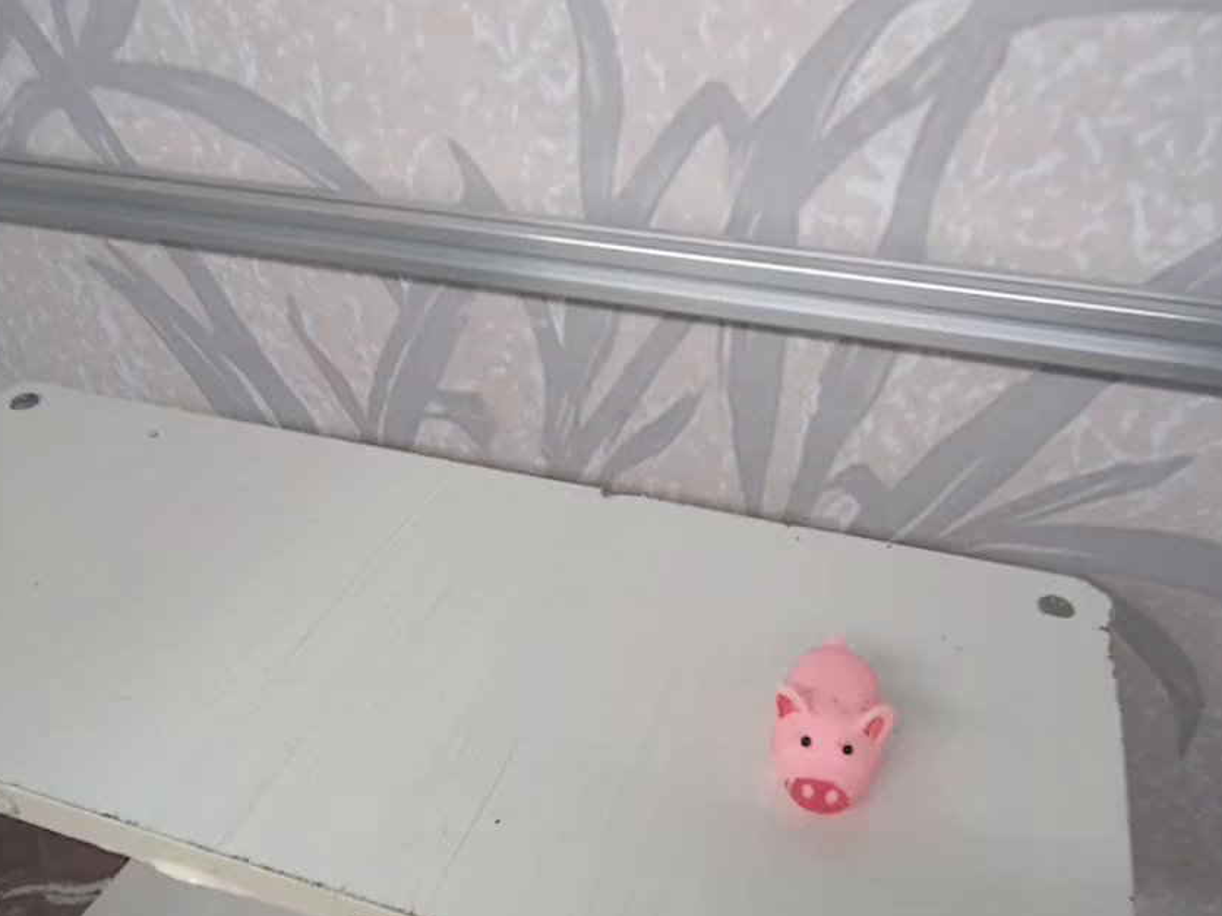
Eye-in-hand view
Query: the pink pig at x=829, y=704 how wide
Report lengths in centimetres. Just the number.
Result: 3.1
Query: Could you tell me how long the pink pig at x=829, y=704 is in the real world, in centimetres? Just the number.
Result: 4.5
